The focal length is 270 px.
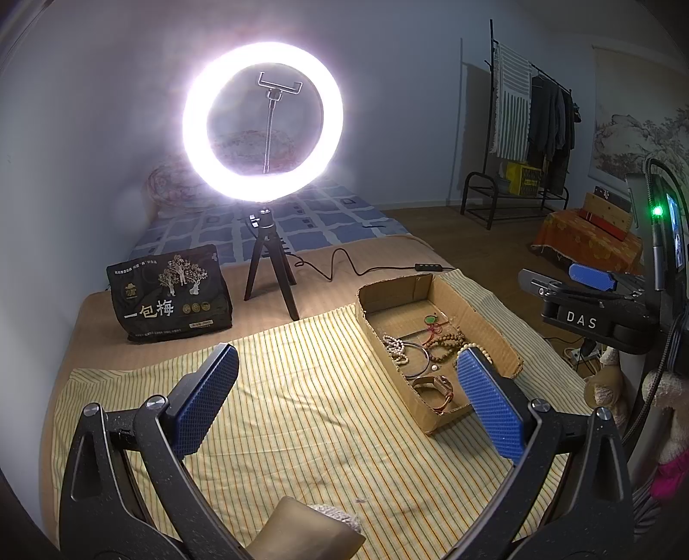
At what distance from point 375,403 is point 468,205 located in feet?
7.466

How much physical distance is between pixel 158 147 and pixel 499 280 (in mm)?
1863

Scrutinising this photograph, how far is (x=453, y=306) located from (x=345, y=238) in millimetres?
434

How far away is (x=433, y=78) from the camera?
5.073 ft

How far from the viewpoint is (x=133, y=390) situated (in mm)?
295

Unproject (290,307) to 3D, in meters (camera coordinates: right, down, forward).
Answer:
(-0.102, 0.066, 0.486)

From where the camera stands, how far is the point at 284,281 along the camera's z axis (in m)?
0.476

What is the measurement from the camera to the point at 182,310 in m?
0.409

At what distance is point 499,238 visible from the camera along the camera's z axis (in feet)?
5.314

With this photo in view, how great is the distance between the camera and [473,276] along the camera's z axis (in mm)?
1230

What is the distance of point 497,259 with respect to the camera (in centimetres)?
137.6

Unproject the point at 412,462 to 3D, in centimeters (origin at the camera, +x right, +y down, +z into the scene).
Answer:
(8.1, 22.9, 25.3)

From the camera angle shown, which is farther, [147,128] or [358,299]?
[147,128]

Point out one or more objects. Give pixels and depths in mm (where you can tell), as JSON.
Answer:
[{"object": "tripod", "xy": [266, 224], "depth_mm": 436}, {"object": "shallow cardboard box", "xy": [375, 328]}, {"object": "yellow striped cloth", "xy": [310, 414], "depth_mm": 314}, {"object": "black snack bag", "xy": [170, 295], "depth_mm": 405}]

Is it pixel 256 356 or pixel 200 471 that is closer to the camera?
pixel 200 471

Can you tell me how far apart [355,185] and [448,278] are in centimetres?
140.1

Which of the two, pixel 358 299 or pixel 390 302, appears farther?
pixel 390 302

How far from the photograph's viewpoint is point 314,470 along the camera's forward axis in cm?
24.6
